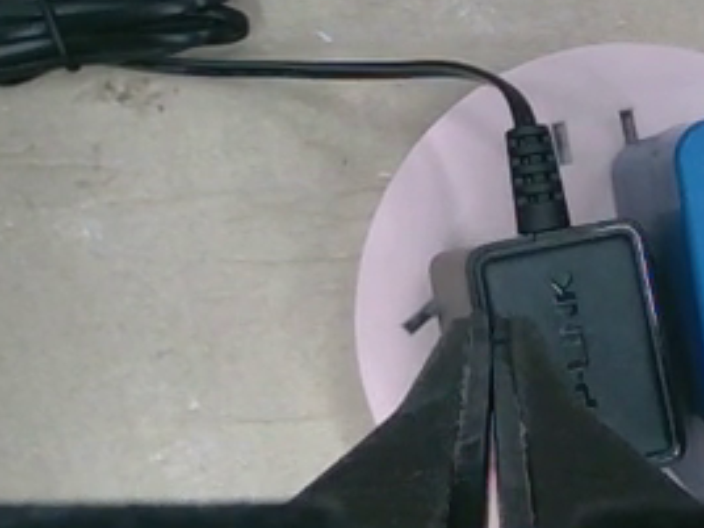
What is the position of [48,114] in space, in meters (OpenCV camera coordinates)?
(-0.063, -0.032, 0.247)

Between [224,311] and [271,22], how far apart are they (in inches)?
2.40

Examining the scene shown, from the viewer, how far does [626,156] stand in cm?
19.7

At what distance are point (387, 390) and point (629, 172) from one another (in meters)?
0.074

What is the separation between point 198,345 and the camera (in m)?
0.244

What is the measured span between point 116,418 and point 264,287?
0.132ft

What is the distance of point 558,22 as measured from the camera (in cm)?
23.3

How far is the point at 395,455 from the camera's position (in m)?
0.096

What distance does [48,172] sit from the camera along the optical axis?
247mm

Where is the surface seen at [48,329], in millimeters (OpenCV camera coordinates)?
(-62, 13, 248)

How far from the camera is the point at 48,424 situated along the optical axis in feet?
0.817

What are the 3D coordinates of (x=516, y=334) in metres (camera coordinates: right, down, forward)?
(0.019, 0.008, 0.132)

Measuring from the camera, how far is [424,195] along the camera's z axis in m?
0.236

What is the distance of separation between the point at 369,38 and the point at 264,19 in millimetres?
22

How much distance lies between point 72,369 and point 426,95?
0.092 metres

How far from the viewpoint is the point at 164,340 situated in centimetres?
24.5

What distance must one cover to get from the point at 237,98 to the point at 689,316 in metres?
0.119

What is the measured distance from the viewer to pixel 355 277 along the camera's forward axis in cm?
24.0
